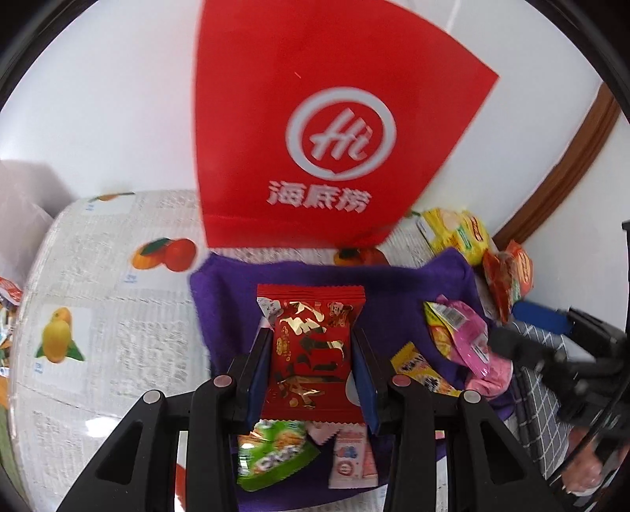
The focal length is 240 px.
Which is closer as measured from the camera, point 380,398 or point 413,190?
point 380,398

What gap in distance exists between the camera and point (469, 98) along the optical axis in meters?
0.126

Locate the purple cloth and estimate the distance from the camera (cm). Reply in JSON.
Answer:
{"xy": [394, 284], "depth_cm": 26.6}

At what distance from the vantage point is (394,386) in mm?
73

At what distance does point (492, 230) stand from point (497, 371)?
1.642ft

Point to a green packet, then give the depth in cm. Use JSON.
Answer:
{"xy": [272, 457], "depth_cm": 12.7}

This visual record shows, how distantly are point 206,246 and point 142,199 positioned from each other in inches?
5.55

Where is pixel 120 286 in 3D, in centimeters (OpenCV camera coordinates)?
(-20.5, 1.3, 20.1)

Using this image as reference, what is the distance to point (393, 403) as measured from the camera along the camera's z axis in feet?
0.232

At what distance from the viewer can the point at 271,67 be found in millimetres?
106

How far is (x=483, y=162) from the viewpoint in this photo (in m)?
0.324

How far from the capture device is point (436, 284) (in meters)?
0.285

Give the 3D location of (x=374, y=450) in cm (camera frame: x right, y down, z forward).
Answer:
(5.8, 16.0, 17.1)

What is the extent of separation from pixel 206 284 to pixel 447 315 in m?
0.229

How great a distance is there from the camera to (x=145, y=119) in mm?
197

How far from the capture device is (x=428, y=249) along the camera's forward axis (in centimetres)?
36.0

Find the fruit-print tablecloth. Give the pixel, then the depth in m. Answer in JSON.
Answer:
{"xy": [118, 315], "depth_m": 0.184}

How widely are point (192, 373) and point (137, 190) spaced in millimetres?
279

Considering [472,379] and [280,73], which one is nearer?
[280,73]

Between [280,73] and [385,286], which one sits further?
[385,286]
